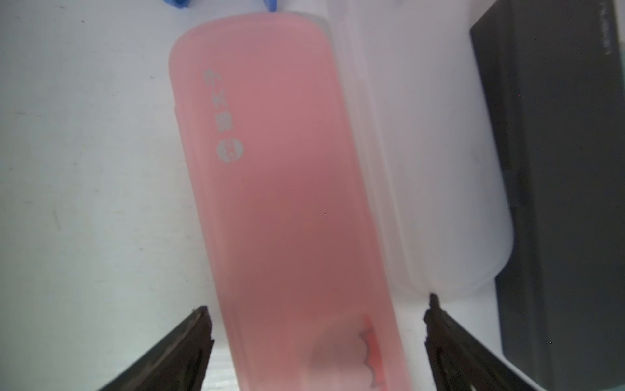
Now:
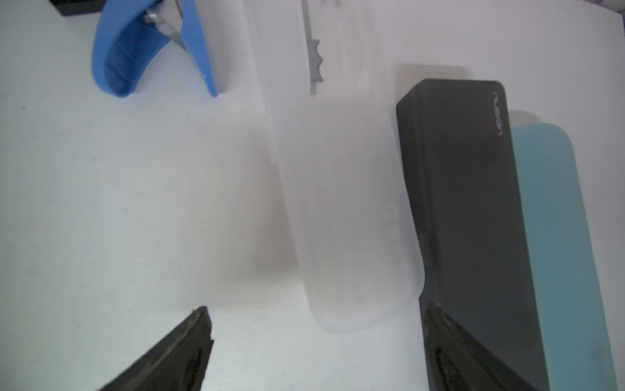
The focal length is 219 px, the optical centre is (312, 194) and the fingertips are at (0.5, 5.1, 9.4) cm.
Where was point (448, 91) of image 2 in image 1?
[545, 0]
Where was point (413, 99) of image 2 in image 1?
[500, 12]
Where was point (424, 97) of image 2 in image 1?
[516, 7]
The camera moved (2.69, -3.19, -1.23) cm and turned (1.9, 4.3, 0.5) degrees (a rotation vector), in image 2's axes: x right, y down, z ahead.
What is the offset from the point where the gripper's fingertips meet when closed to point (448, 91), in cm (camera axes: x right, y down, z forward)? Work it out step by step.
Match in image 1: (545, 0)
Lens distortion: small
Corrected for the turn = (545, 0) rotated by (-1.9, -4.3, -0.5) degrees = (506, 24)
Shift in y = 24 - 91 = -67 px
Pixels from centre = 24 - 194 = -170 px
Depth = (focal length × move down - pixels from centre × move ahead) / shift = (219 × (-3.19) - (-170) × (-1.23)) / (-67) = (-698.61 - 209.1) / (-67) = -907.71 / (-67) = 13.5 cm
Right of the camera ≈ 8.4 cm
Down from the camera ≈ -6.0 cm
From the fingertips = (right, down, depth) - fingertips = (8.4, -6.0, 13.5) - (0.5, 5.1, 9.4) = (7.9, -11.1, 4.1) cm
Is that point where the fingertips would close? no
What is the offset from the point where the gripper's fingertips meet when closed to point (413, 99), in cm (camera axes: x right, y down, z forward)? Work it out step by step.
Match in image 1: (500, 12)
Lens distortion: small
Corrected for the turn = (500, 12) rotated by (-1.9, -4.3, -0.5) degrees = (468, 32)
Shift in y = 32 - 99 = -67 px
Pixels from centre = 32 - 194 = -162 px
Depth = (focal length × move down - pixels from centre × move ahead) / shift = (219 × (-3.19) - (-162) × (-1.23)) / (-67) = (-698.61 - 199.26) / (-67) = -897.87 / (-67) = 13.4 cm
Right of the camera ≈ 6.2 cm
Down from the camera ≈ -5.4 cm
From the fingertips = (right, down, depth) - fingertips = (6.2, -5.4, 13.4) - (0.5, 5.1, 9.4) = (5.7, -10.5, 4.0) cm
Is that point where the fingertips would close? no
